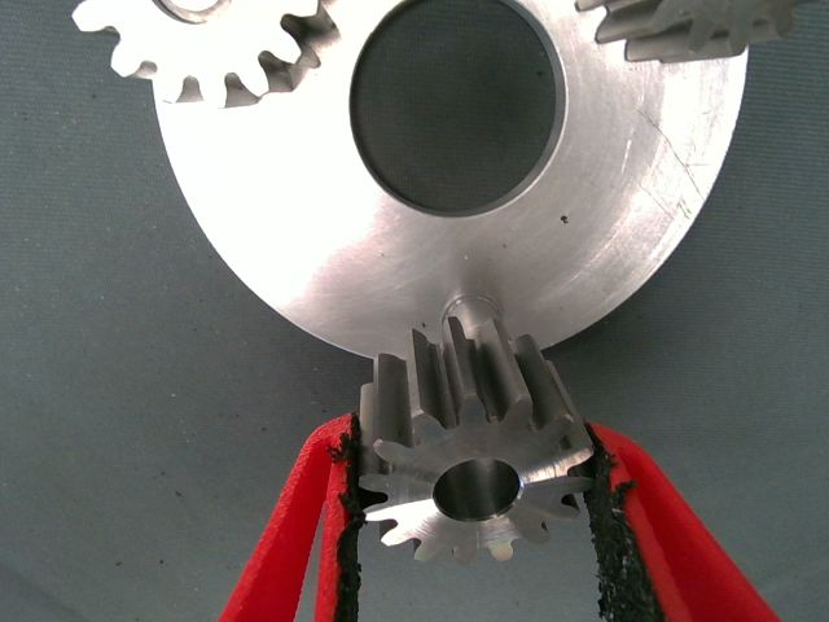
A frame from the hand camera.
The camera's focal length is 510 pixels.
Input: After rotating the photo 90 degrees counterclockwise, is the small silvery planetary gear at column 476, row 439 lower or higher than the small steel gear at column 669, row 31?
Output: lower
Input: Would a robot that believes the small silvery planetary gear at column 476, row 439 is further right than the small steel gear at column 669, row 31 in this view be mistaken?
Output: yes
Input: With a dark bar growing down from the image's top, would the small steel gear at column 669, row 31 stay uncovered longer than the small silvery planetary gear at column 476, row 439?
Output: no
